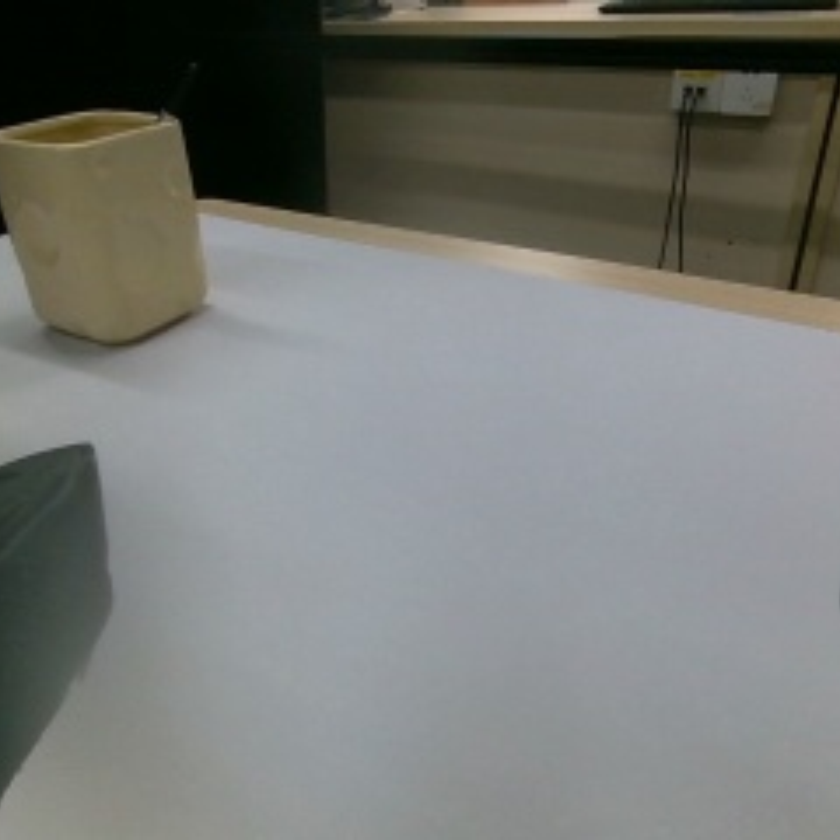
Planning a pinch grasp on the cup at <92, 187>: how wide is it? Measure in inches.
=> 3.7 in
